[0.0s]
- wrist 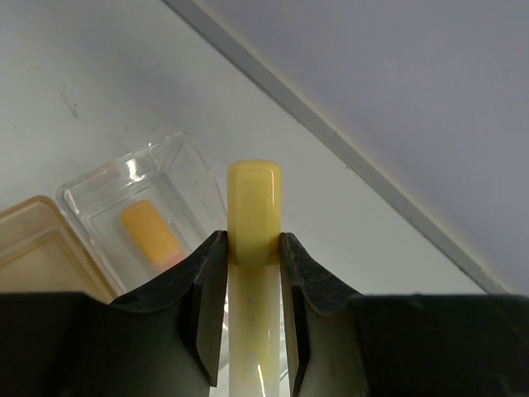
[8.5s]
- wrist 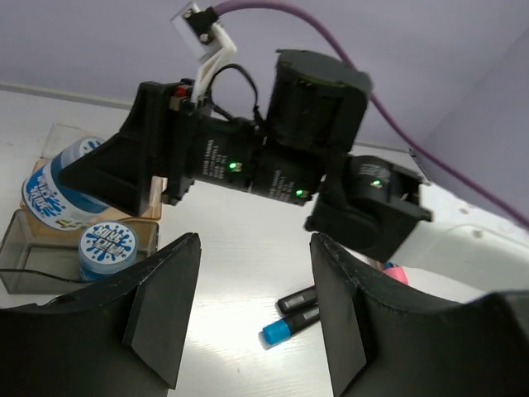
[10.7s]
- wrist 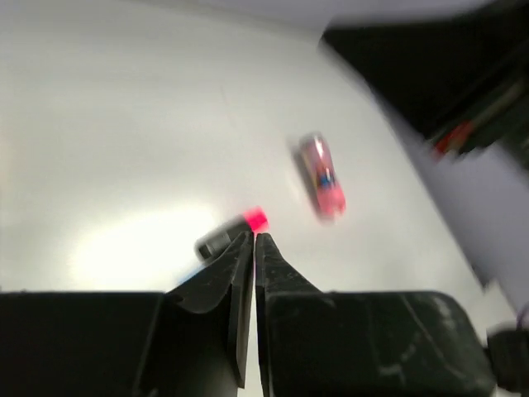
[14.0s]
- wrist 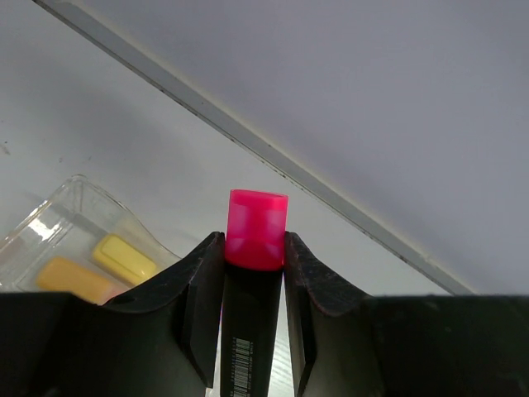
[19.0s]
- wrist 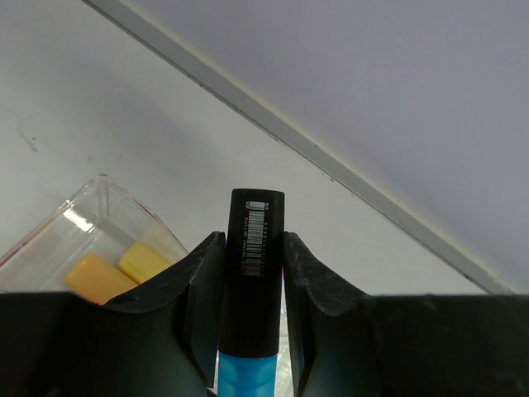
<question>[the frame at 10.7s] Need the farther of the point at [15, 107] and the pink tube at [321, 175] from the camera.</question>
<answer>The pink tube at [321, 175].</answer>
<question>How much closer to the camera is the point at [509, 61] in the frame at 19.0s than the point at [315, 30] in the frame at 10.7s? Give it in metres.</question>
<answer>0.60 m.</answer>
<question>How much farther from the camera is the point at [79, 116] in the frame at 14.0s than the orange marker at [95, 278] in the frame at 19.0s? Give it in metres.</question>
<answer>0.08 m.</answer>
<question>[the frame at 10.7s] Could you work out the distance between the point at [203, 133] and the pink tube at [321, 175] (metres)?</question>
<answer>0.19 m.</answer>
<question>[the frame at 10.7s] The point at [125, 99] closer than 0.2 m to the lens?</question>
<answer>No.</answer>
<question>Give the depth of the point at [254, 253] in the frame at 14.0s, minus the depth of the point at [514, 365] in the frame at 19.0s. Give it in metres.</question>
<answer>0.09 m.</answer>
